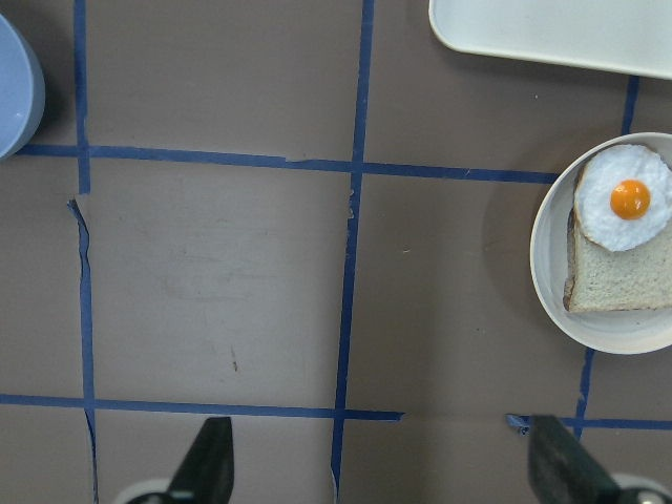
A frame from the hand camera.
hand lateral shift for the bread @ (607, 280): 229 millimeters right
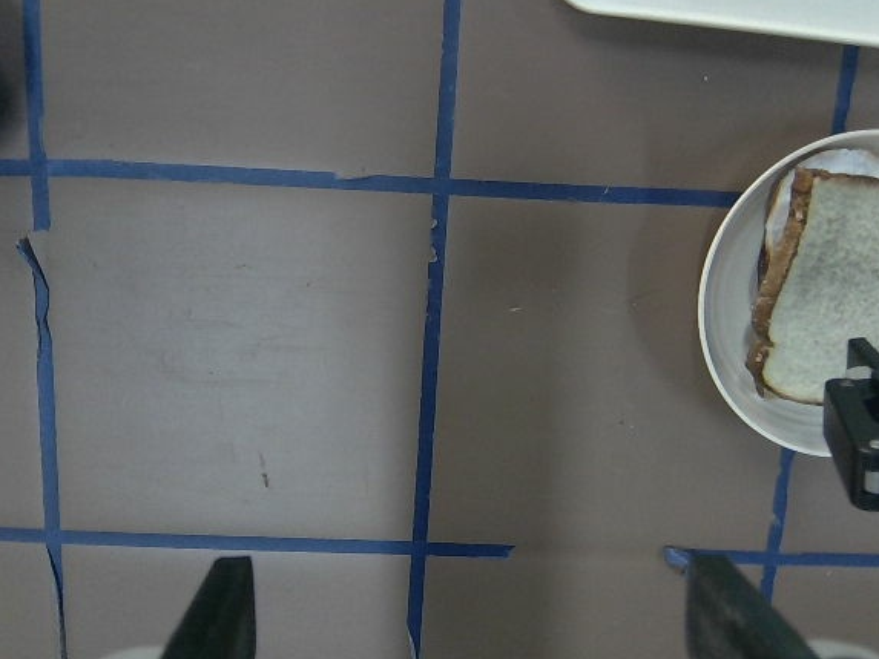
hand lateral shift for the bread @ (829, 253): 226 millimeters right
